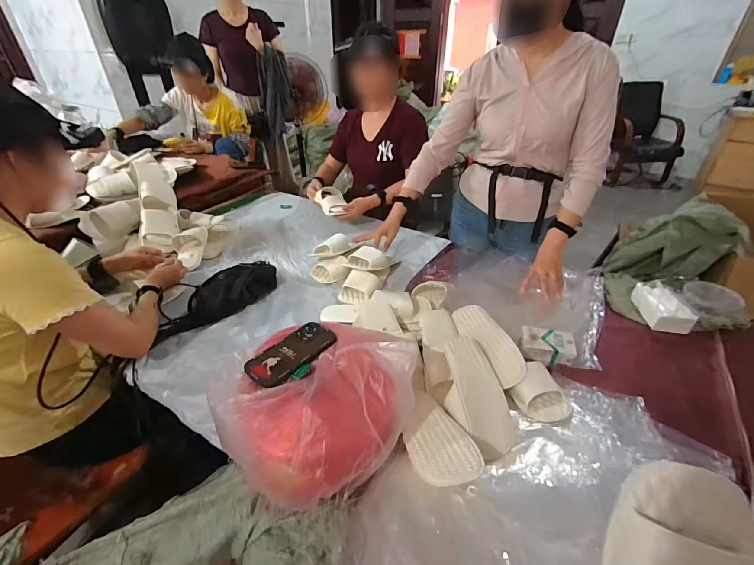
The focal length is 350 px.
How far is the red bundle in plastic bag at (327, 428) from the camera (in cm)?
57.7
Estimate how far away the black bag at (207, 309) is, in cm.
92.0
